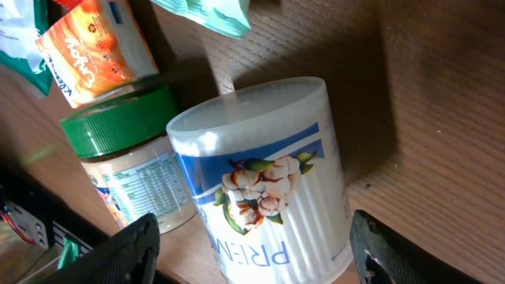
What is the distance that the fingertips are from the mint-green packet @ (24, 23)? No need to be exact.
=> Close to 22 cm.
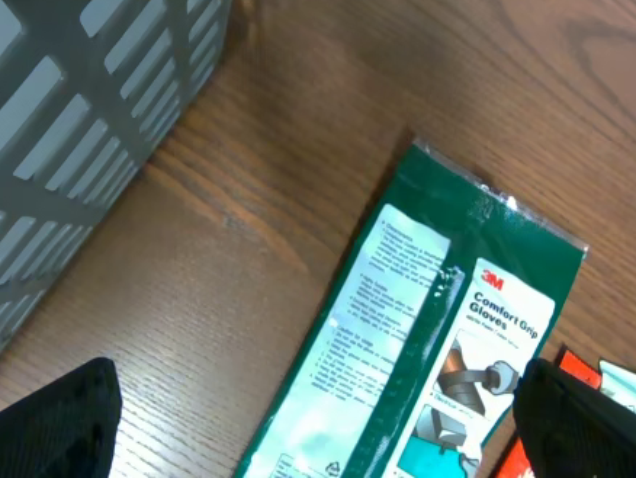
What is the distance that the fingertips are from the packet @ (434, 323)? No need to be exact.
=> Close to 20 cm.
